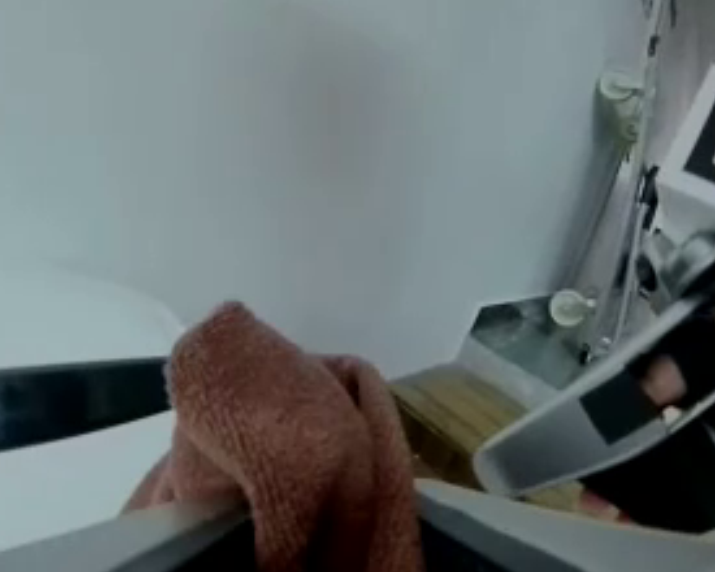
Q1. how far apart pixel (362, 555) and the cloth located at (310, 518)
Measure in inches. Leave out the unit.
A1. 0.6

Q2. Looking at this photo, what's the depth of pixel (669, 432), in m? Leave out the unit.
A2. 0.100

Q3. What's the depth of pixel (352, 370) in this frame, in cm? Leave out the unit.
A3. 11.0

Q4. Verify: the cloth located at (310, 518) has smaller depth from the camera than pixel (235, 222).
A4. Yes

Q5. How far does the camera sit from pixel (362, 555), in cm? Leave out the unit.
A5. 7.7

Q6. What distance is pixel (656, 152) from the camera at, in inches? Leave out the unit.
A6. 45.1

